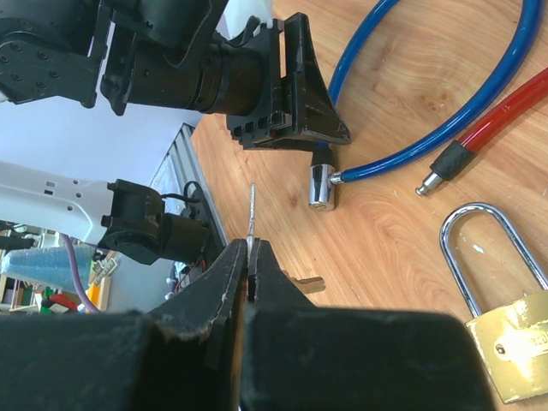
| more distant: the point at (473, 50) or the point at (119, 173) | the point at (119, 173) |
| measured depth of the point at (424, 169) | 29.1 cm |
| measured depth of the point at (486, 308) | 23.1 cm |
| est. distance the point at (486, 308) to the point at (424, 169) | 11.1 cm |
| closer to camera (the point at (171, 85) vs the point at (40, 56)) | the point at (40, 56) |
